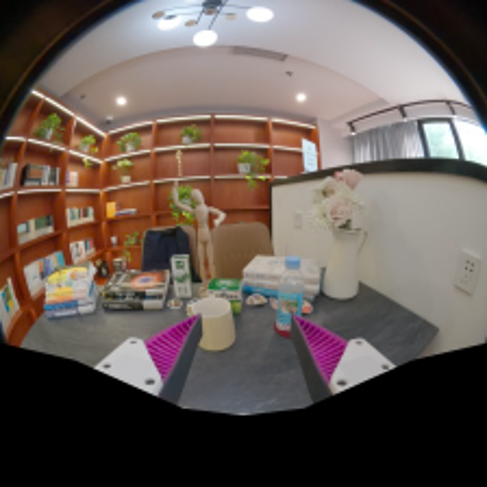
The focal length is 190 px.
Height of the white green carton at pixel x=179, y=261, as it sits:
13.0 centimetres
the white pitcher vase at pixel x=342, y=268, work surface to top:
19.3 centimetres
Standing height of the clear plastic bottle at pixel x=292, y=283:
16.2 centimetres
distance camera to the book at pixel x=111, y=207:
215.3 centimetres
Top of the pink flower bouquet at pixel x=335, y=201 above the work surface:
36.3 centimetres
